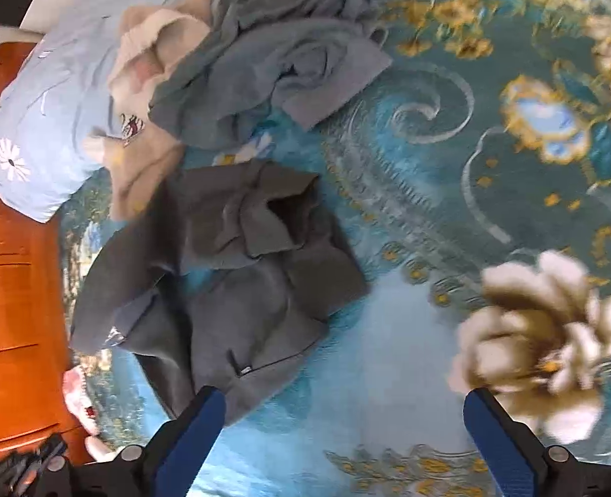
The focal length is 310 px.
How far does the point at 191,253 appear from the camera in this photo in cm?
28.9

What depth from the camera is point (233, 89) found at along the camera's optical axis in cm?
27.2

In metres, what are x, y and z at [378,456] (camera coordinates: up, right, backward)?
(-0.189, 0.064, -0.227)

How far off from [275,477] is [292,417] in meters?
0.093

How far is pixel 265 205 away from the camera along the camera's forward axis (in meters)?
0.266

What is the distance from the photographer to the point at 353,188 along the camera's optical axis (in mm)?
264

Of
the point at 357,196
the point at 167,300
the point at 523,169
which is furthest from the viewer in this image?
the point at 167,300

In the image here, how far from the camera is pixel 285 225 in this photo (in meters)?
0.262

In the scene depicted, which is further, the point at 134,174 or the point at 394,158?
the point at 134,174

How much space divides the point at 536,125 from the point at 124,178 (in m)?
0.537

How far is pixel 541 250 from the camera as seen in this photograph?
7.11 inches

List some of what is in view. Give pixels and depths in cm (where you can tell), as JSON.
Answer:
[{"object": "light blue daisy pillow", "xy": [38, 150]}, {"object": "bedspread", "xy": [411, 349], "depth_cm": 22.5}]

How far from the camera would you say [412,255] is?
23.3 cm

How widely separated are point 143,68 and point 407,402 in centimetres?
53.8

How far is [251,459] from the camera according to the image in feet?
0.954

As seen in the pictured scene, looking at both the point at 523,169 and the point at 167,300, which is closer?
the point at 523,169

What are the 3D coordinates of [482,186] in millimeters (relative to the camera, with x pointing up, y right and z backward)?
(53, 135, -207)

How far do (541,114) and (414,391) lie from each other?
0.261 m
